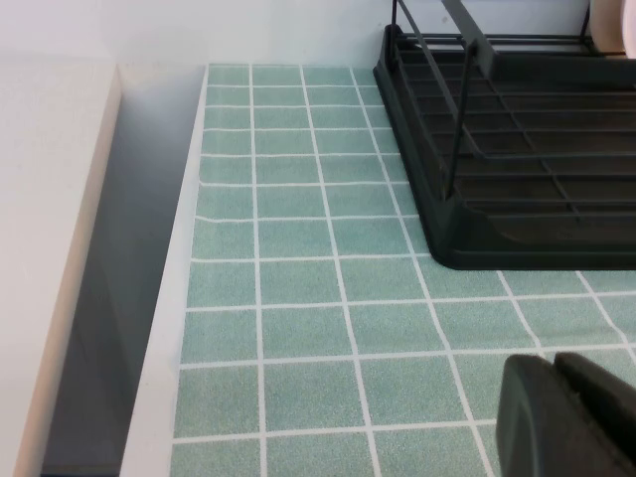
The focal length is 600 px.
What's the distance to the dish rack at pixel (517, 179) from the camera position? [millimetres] The distance between the lens and the dish rack at pixel (517, 179) is 420 mm.
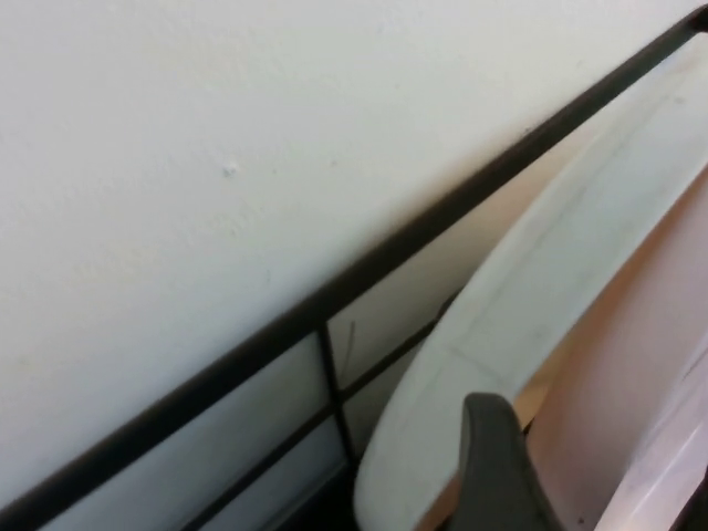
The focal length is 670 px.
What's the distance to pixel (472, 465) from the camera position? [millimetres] The distance between the lens and pixel (472, 465) is 89 mm.
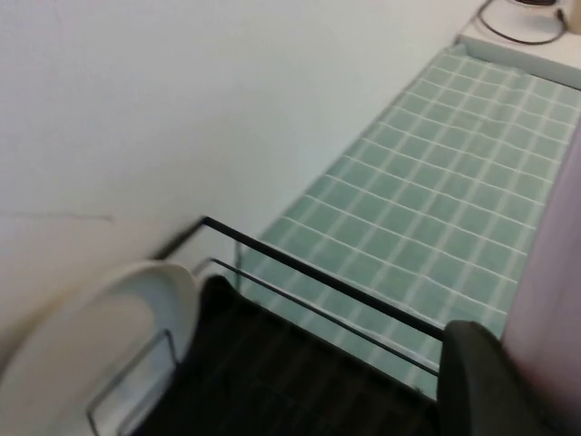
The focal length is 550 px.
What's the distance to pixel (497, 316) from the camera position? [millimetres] The distance between the lens and pixel (497, 316) is 610 mm.
